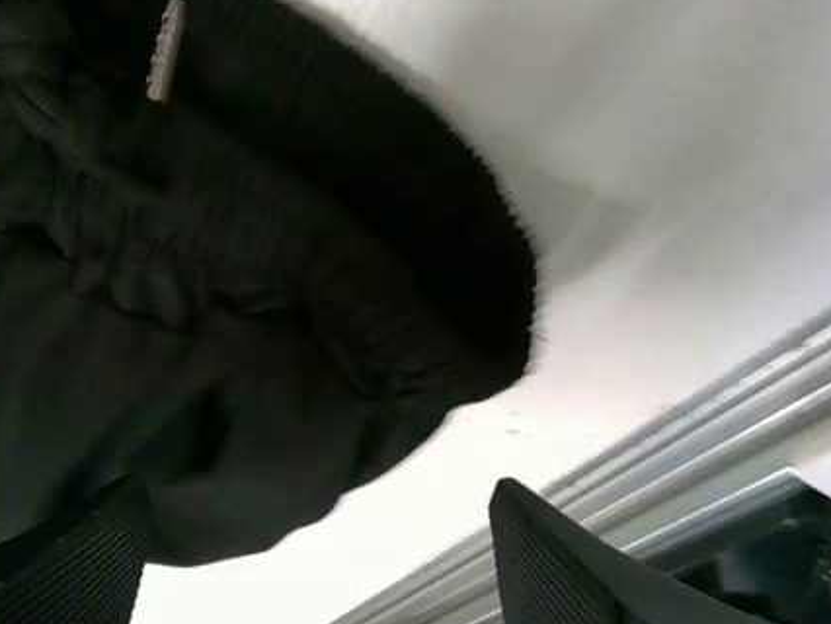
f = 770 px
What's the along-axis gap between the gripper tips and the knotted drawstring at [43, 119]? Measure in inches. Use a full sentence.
In the pointing direction, the distance still to close between the jaws and the knotted drawstring at [43, 119] is 2.4 in.
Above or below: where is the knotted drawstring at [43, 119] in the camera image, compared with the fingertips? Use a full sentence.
In the camera image, the knotted drawstring at [43, 119] is above the fingertips.
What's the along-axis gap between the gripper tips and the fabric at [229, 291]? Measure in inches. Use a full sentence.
In the pointing direction, the distance still to close between the jaws and the fabric at [229, 291] is 2.3 in.
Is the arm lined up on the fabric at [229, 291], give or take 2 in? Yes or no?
Yes.
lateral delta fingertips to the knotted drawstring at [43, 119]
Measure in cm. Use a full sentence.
Measured sideways from the fingers, the position of the knotted drawstring at [43, 119] is 5.7 cm left.
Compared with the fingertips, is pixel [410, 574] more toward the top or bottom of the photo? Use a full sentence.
Pixel [410, 574] is nearer the bottom of the photo than the fingertips.
